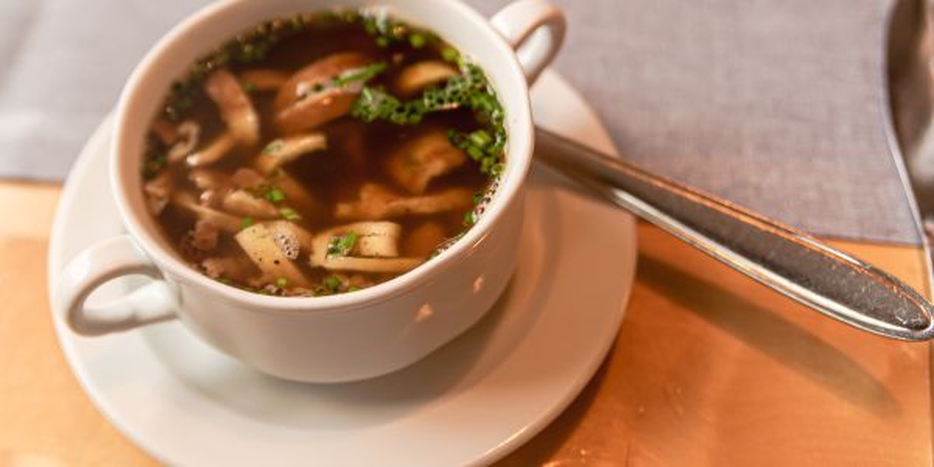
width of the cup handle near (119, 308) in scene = 3.0 centimetres
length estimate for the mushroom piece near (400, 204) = 3.7 centimetres
